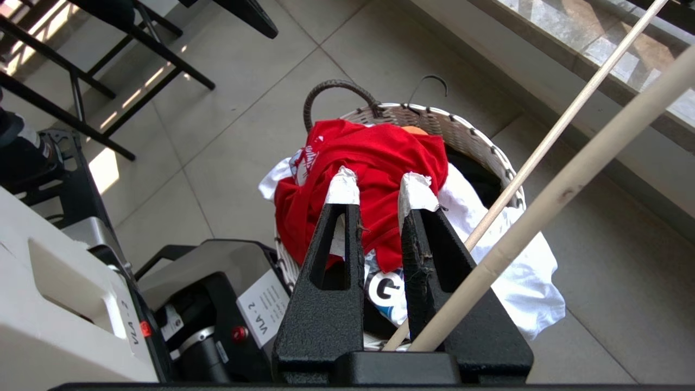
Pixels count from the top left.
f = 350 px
Question: Would the point at (204, 132) be more than 300 cm from the camera in this shot? Answer yes or no.
Answer: no

Question: Could you estimate how far the point at (519, 98) is from the camera?
Answer: 77.6 cm

Question: 30 cm — is the point at (645, 63) closer than that to the camera? Answer yes or no.
Answer: no

Question: Please report the distance between the lens and the point at (535, 67).
Answer: 63.0 cm

Question: Please give distance of the point at (519, 98) from the point at (645, 63).
Answer: 30.6 cm

Question: Depth of the point at (602, 318) from the viewer?
Answer: 63.8 cm

Question: Range to the point at (240, 150)?
Answer: 109.0 cm

